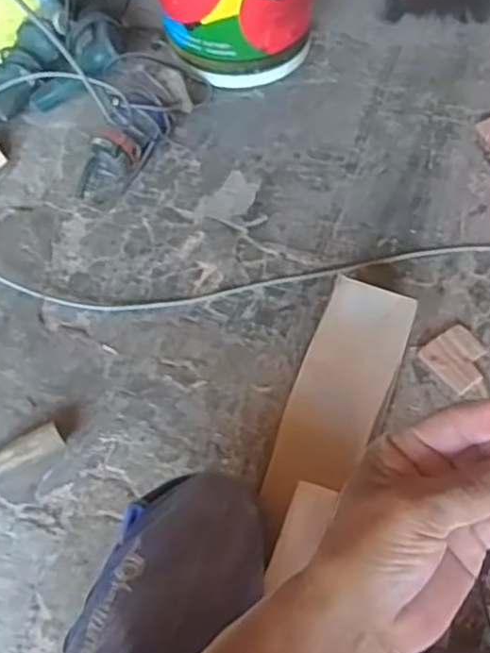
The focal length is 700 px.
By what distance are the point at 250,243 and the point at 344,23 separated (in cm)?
55.8

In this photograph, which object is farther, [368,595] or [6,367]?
[6,367]

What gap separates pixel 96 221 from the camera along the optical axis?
3.740 ft

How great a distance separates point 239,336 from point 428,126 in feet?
1.705

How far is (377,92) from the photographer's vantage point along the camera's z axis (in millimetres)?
1252

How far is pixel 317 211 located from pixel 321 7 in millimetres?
527

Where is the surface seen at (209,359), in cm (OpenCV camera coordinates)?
(-4.9, 4.6, 98.5)

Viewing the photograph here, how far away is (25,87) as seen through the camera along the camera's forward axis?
1242mm

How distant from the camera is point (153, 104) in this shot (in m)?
1.156

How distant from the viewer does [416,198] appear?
1114 millimetres

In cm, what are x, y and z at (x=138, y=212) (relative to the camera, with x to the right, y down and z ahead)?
(-17.0, -18.3, 114.3)

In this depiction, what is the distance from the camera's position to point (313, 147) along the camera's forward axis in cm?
117.9

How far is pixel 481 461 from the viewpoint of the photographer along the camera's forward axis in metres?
0.336

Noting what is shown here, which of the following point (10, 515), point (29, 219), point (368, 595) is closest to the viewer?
point (368, 595)

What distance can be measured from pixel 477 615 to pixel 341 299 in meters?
0.421

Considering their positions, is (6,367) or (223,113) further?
(223,113)

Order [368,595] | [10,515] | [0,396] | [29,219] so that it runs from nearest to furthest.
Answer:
[368,595] → [10,515] → [0,396] → [29,219]

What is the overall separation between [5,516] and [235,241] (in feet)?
1.664

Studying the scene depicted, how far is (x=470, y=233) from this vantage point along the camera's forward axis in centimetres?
107.0

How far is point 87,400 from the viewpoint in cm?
96.6

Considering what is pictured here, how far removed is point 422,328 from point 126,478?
0.453 meters

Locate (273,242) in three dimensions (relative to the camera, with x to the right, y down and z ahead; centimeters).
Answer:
(4.5, -13.1, 108.3)

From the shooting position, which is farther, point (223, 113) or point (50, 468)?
point (223, 113)
